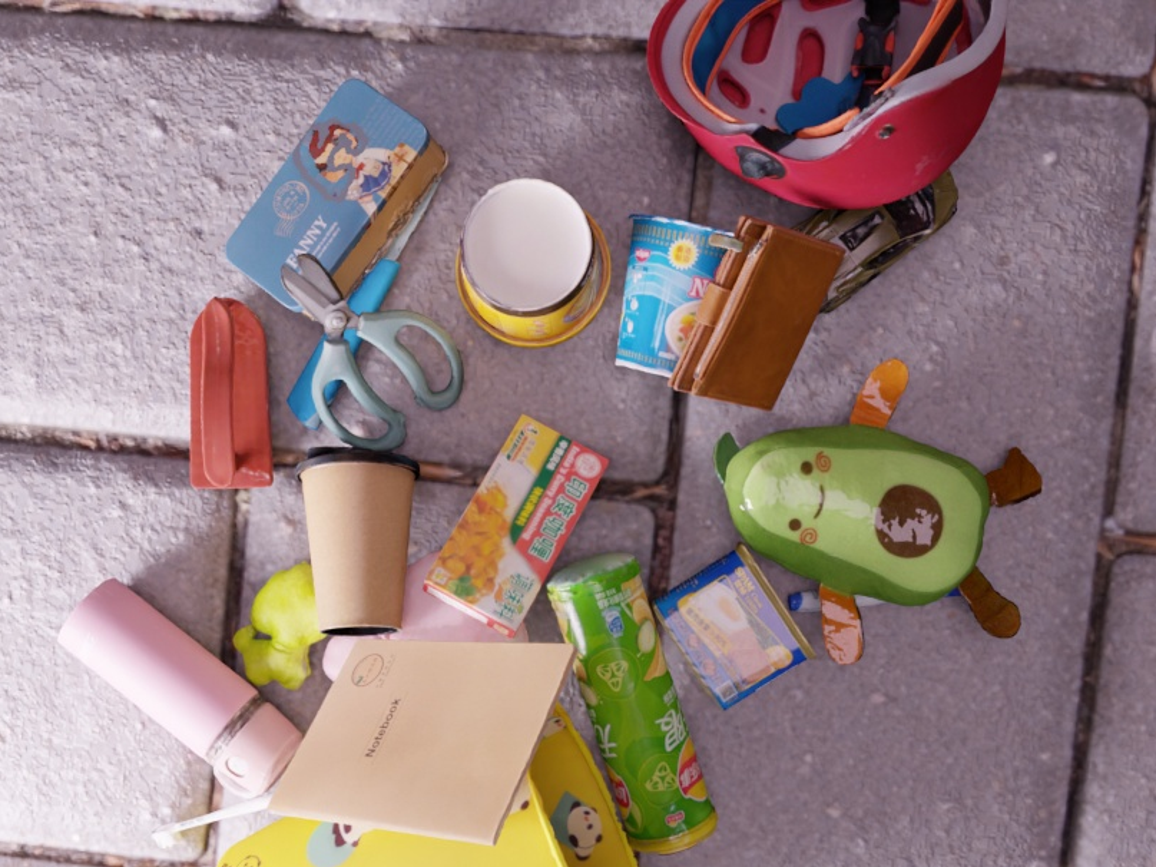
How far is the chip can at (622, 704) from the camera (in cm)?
97.3
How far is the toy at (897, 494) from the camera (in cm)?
96.3
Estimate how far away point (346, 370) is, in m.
0.968
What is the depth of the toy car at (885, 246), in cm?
98.2
